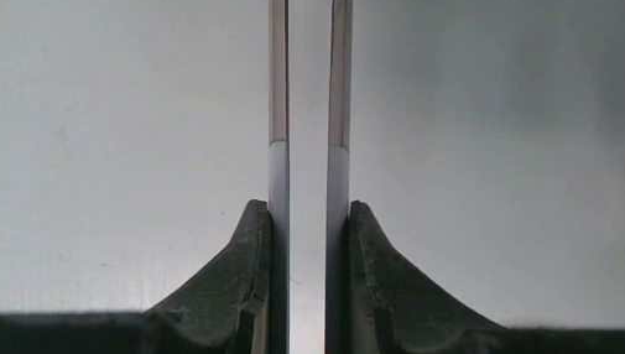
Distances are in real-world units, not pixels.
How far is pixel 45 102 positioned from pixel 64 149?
0.85 inches

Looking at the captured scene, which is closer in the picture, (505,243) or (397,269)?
(397,269)

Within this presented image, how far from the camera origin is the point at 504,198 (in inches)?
8.10

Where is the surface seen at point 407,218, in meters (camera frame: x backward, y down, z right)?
(-0.213, 0.016, 0.038)

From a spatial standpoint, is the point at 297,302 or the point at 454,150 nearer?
the point at 454,150

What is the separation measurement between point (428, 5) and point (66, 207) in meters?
0.174

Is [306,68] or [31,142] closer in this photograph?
[306,68]

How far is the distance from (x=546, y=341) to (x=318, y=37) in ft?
0.601

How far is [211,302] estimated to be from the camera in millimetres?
81

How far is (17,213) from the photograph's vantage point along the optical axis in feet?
0.785

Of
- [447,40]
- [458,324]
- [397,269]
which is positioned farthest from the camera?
[447,40]

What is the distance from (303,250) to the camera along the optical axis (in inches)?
8.76

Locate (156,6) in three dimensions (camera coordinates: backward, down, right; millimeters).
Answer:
(-212, -68, -63)

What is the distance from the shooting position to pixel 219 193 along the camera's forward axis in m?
0.223

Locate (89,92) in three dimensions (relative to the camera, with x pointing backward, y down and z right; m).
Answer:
(-0.223, -0.036, -0.093)

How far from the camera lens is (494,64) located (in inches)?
7.75

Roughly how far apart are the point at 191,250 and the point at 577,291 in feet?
0.516

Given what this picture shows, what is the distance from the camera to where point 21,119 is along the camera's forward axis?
230 mm

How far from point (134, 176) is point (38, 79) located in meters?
0.058

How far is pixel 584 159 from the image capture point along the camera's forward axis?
0.199 m

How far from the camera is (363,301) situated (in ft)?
0.303

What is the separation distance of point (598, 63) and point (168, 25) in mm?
165

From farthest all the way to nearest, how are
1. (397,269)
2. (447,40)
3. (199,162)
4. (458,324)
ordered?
(199,162)
(447,40)
(397,269)
(458,324)
